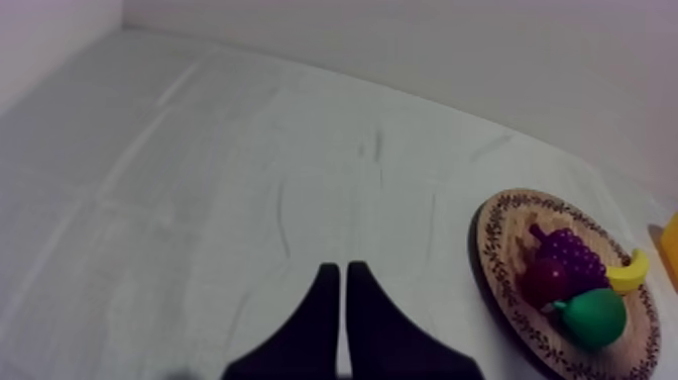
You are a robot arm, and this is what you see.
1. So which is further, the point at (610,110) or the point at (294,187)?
point at (610,110)
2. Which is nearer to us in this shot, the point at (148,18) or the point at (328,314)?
point at (328,314)
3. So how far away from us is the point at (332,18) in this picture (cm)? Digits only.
60.5
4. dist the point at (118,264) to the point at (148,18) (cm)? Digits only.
51.7
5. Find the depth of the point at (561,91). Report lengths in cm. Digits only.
63.4
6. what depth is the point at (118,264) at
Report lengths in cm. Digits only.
29.3
